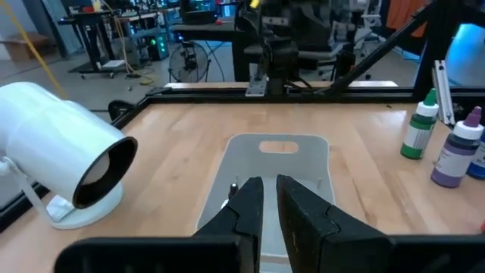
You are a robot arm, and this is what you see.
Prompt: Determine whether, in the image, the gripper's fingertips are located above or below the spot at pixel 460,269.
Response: above

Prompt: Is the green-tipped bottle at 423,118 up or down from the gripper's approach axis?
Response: down

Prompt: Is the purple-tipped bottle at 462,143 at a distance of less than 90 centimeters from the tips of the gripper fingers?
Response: yep

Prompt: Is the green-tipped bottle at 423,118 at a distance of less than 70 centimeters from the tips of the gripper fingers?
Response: yep

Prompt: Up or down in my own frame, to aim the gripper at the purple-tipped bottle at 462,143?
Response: down

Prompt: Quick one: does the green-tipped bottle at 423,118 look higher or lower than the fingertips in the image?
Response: higher

